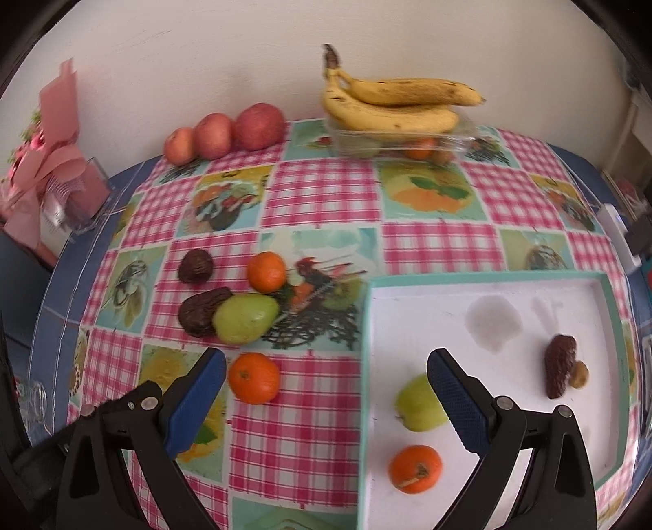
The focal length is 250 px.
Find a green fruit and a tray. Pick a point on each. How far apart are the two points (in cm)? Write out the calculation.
Green fruit: pixel (243, 319), depth ≈ 16.6 cm
Tray: pixel (415, 315), depth ≈ 18.2 cm
Difference across the image ≈ 12.6 cm
Depth difference = 18.2 - 16.6 = 1.6 cm
Total distance = √(difference across the image² + depth difference²) = √(12.6² + 1.6²) = 12.7 cm
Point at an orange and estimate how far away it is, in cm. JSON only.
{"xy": [415, 470], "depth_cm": 10.7}
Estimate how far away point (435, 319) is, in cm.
17.8
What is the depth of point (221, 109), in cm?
33.0
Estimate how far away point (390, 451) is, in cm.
13.8
